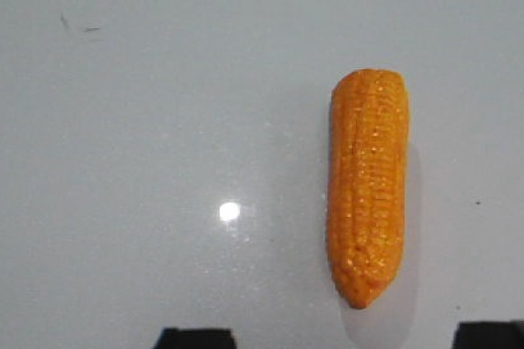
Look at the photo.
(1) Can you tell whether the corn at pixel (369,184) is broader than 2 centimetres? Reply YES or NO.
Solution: YES.
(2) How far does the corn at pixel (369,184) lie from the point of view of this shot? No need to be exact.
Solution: About 31 centimetres.
